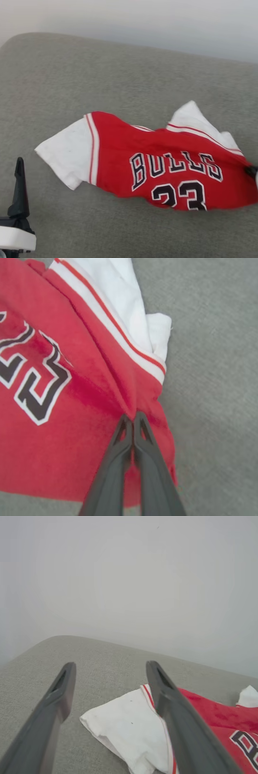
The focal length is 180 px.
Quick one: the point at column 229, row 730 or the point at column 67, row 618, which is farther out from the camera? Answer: The point at column 67, row 618
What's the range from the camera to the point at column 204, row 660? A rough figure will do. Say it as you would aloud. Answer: Sixty-seven centimetres
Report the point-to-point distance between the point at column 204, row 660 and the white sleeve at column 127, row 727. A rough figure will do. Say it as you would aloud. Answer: Fifty-one centimetres
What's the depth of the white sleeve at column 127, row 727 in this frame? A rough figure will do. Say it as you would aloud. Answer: Twenty-six centimetres
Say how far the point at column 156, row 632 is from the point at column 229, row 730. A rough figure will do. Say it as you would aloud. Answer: Forty-three centimetres
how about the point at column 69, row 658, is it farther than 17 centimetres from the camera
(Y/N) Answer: Y
